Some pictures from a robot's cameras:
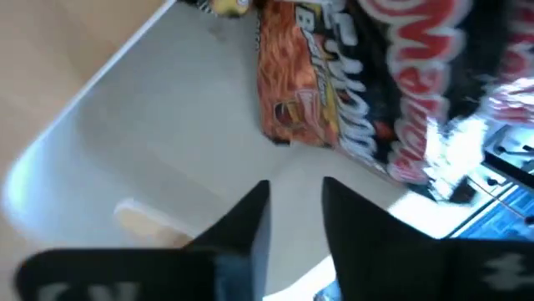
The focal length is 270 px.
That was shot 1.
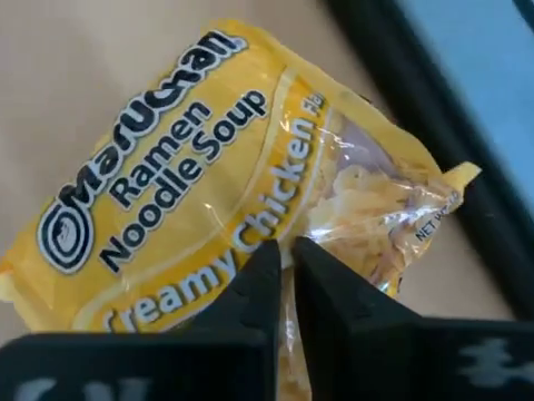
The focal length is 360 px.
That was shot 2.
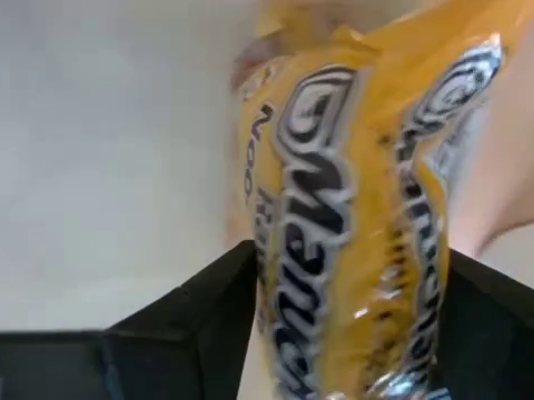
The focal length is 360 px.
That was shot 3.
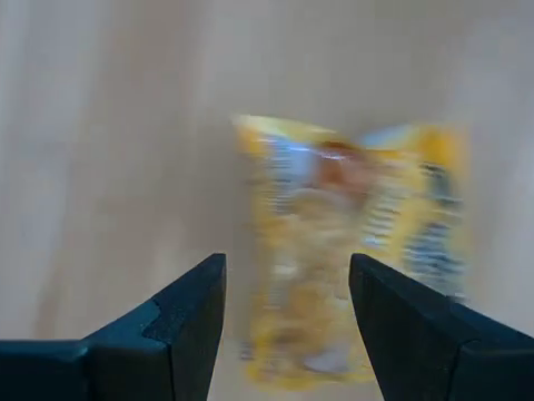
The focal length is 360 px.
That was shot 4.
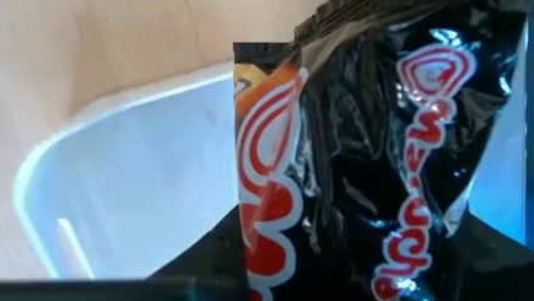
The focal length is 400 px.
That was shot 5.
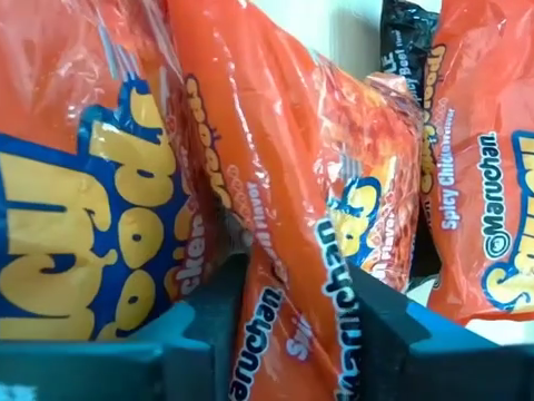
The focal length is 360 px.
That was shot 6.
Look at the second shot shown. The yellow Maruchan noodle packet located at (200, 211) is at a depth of 10 centimeters.
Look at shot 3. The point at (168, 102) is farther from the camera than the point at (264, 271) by 6 centimeters.
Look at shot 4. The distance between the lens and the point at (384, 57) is 19 centimeters.
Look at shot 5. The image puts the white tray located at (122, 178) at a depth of 23 centimeters.
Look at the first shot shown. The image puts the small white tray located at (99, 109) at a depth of 15 centimeters.
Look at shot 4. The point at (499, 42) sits 21 centimeters from the camera.
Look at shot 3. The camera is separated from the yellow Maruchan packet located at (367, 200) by 7 centimeters.
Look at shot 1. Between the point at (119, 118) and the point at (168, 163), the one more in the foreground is the point at (119, 118).
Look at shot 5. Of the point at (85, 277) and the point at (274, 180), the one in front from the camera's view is the point at (274, 180).
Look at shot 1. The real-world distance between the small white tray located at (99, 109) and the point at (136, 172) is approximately 5 centimeters.
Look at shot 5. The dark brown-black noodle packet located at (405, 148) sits 6 centimeters from the camera.
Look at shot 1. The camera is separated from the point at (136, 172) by 17 centimeters.
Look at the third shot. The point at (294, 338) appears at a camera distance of 8 centimeters.
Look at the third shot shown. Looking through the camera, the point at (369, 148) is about 7 centimeters away.
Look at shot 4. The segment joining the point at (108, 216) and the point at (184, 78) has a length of 8 centimeters.
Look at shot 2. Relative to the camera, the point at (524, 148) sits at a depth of 15 centimeters.
